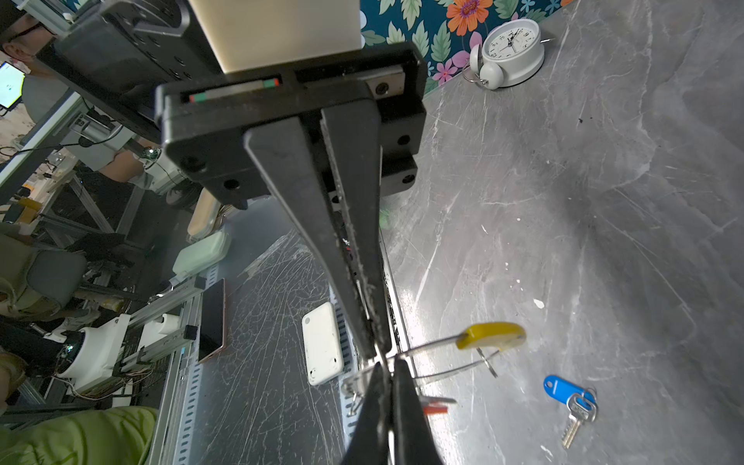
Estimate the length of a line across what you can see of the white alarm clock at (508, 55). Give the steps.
Actual size: about 12.4 cm
Edges: (495, 28), (522, 81)
Apparent size = sqrt((522 - 495)^2 + (81 - 28)^2) = 59 px
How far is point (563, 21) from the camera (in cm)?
53.4
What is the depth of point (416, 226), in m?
0.479
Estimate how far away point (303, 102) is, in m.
0.090
